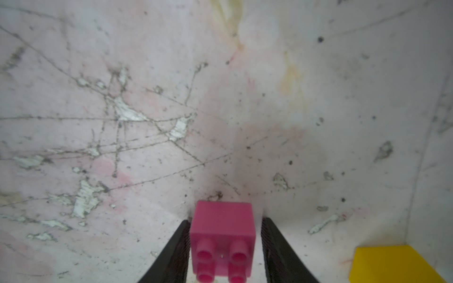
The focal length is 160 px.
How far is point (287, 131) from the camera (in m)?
0.07
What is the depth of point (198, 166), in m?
0.08
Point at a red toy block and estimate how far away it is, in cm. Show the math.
Location: (222, 226)
Opposite edges: (190, 241), (254, 241)
Span in the image = 254 - 190 = 64 px
Actual span: about 3.1 cm
Distance from the camera = focal length * actual span / span in the image = 160 * 3.1 / 64 = 7.8 cm
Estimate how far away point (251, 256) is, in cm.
7.8
